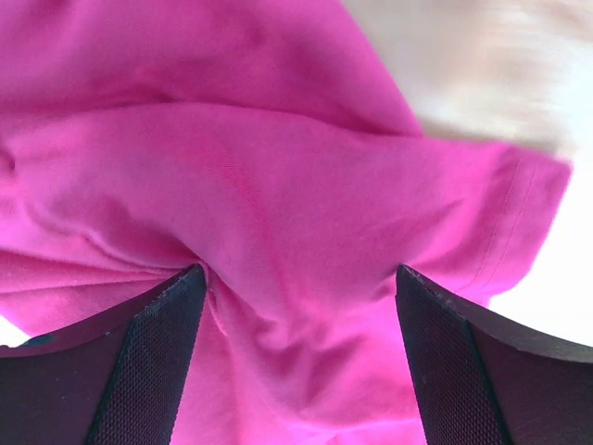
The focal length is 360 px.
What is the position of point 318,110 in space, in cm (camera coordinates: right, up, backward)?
(0.5, 4.0, -12.5)

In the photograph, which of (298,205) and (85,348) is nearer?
(85,348)

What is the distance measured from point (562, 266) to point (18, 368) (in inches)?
8.51

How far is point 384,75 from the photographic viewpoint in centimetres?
12.1

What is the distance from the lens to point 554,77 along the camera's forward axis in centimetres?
13.1

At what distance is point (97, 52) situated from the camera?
4.18 inches

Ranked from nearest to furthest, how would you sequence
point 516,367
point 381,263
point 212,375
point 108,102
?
point 516,367 → point 108,102 → point 381,263 → point 212,375

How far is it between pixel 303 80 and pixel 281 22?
1.8 cm

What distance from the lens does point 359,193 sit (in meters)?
0.135

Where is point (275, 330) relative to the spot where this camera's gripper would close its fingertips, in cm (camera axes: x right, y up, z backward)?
(-1.0, -2.4, -0.4)

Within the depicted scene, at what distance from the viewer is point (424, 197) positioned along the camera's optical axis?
0.139m

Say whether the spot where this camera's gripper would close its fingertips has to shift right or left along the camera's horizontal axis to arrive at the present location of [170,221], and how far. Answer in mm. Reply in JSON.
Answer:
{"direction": "left", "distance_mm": 46}

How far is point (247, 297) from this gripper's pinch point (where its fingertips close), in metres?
0.023

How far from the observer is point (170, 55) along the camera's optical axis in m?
0.110

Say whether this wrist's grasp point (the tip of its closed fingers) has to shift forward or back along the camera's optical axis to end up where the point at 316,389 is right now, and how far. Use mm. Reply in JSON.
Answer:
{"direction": "forward", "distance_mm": 18}

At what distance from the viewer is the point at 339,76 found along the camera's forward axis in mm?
119

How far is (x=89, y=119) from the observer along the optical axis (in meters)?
0.113

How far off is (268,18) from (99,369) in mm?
103

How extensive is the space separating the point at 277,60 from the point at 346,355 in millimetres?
127

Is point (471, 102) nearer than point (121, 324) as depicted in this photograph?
No

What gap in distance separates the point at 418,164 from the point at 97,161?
0.111 metres

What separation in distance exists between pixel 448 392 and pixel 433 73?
10.2 centimetres

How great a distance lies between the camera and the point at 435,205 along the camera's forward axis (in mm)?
141

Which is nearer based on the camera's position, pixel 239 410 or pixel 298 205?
pixel 298 205

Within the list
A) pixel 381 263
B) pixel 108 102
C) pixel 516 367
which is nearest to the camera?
pixel 516 367

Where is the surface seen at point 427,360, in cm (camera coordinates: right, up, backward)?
(3.9, -4.2, -11.3)

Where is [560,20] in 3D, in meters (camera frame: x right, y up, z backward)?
(0.088, 0.070, -0.122)
